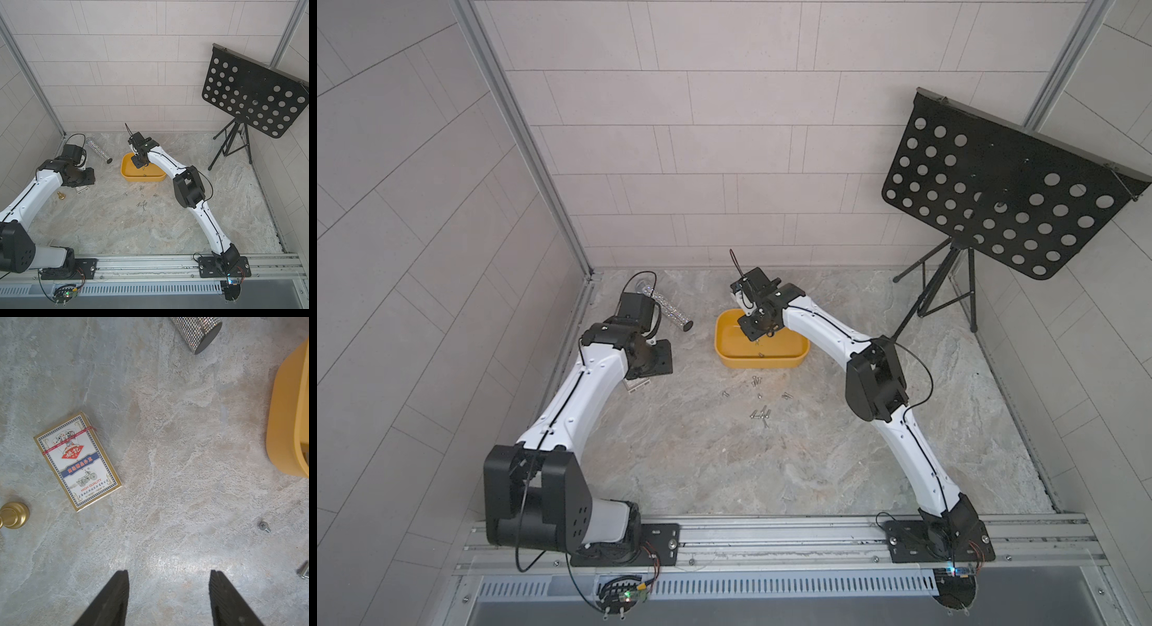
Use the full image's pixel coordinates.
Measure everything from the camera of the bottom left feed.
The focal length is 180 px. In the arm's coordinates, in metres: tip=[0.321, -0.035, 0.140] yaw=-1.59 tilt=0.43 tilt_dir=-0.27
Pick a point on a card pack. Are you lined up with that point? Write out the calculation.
Card pack: pixel (78, 459)
Going straight down, the gripper lands at: (160, 512)
Gap right in the image ≈ -0.088 m
Gap up in the image ≈ 0.060 m
Image right, in the arm's axes = (cos(yaw), sin(yaw)) = (cos(-1.59), sin(-1.59)) = (-0.019, -1.000)
Image up, in the arm's axes = (-sin(yaw), cos(yaw)) = (1.000, -0.019)
Move = gap right × image right + gap up × image up = -0.088 × (-0.019, -1.000) + 0.060 × (1.000, -0.019) = (0.062, 0.087) m
Target = tip + move = (0.321, -0.035) + (0.062, 0.087) = (0.383, 0.052) m
Distance to move = √(0.062² + 0.087²) = 0.107 m
Lined up (within 0.02 m)? 0.107 ≥ 0.02, so no
